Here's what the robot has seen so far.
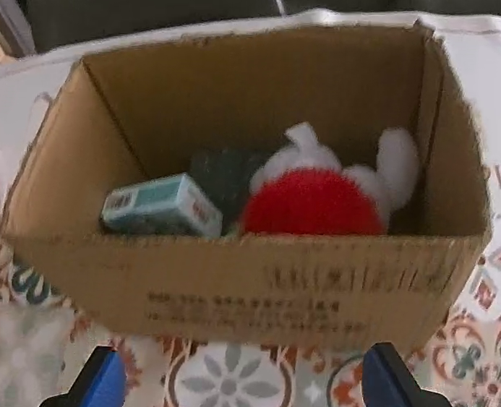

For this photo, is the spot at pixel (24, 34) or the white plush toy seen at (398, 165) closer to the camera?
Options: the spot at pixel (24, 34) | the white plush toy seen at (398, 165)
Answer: the white plush toy seen at (398, 165)
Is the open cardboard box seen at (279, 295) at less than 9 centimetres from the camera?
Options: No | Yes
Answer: No
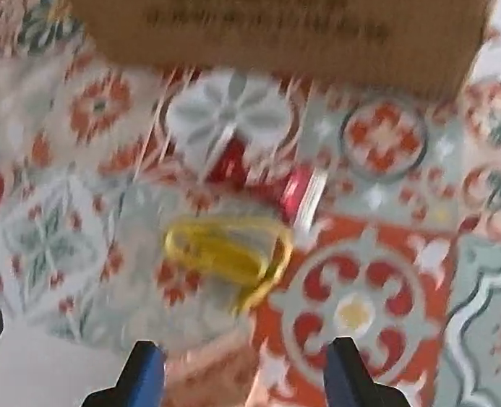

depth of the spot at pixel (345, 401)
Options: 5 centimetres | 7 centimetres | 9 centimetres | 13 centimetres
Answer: 9 centimetres
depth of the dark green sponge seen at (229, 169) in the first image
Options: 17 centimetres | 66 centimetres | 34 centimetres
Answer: 34 centimetres
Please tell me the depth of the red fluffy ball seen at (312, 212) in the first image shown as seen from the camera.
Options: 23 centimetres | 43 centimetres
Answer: 23 centimetres
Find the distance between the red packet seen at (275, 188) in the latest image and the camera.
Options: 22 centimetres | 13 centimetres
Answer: 22 centimetres
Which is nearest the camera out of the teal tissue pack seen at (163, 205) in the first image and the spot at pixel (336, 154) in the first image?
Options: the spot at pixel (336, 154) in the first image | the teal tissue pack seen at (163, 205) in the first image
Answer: the teal tissue pack seen at (163, 205) in the first image
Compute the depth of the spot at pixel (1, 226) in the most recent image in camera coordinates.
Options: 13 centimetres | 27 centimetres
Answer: 27 centimetres
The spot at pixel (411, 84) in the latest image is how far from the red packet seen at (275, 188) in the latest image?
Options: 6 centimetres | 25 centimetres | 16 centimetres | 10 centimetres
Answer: 10 centimetres
